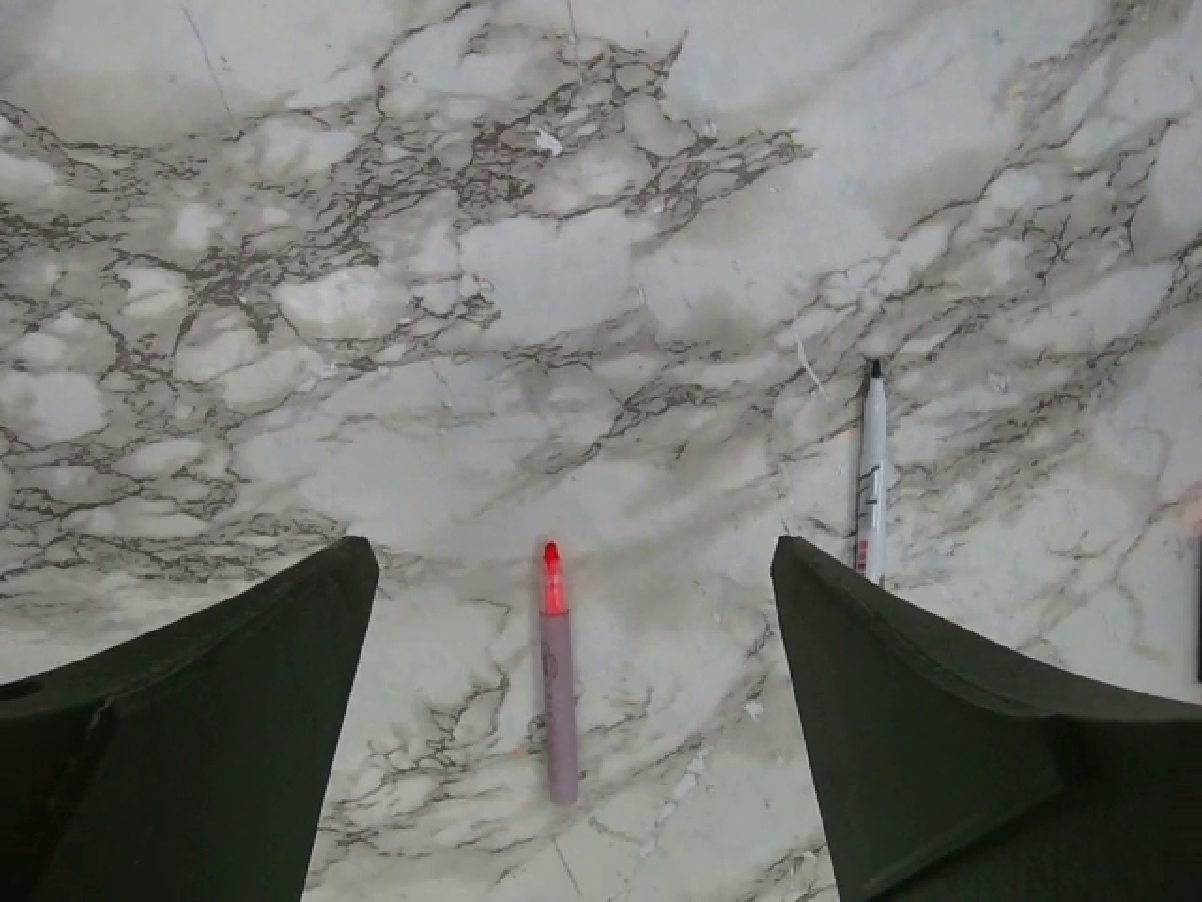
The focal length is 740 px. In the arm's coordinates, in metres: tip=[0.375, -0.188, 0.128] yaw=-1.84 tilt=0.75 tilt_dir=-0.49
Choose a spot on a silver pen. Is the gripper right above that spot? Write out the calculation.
Silver pen: pixel (874, 436)
Spot straight below the gripper: (523, 469)
Offset right in the picture ≈ 0.129 m
Offset up in the picture ≈ 0.010 m
Picture right, in the arm's axes = (cos(yaw), sin(yaw)) = (cos(-1.84), sin(-1.84)) = (-0.266, -0.964)
Picture up, in the arm's axes = (-sin(yaw), cos(yaw)) = (0.964, -0.266)
Move = offset right × picture right + offset up × picture up = 0.129 × (-0.266, -0.964) + 0.010 × (0.964, -0.266) = (-0.025, -0.127) m
New position = tip + move = (0.375, -0.188) + (-0.025, -0.127) = (0.350, -0.315) m
Distance to move = √((-0.025)² + (-0.127)²) = 0.129 m
Lined up (within 0.02 m)? 0.129 ≥ 0.02, so no
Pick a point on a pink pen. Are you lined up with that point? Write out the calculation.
Pink pen: pixel (553, 615)
Spot straight below the gripper: (523, 469)
Offset right in the picture ≈ 0.009 m
Offset up in the picture ≈ -0.052 m
Picture right, in the arm's axes = (cos(yaw), sin(yaw)) = (cos(-1.84), sin(-1.84)) = (-0.266, -0.964)
Picture up, in the arm's axes = (-sin(yaw), cos(yaw)) = (0.964, -0.266)
Move = offset right × picture right + offset up × picture up = 0.009 × (-0.266, -0.964) + (-0.052) × (0.964, -0.266) = (-0.053, 0.005) m
New position = tip + move = (0.375, -0.188) + (-0.053, 0.005) = (0.322, -0.183) m
Distance to move = √((-0.053)² + 0.005²) = 0.053 m
Lined up (within 0.02 m)? 0.053 ≥ 0.02, so no
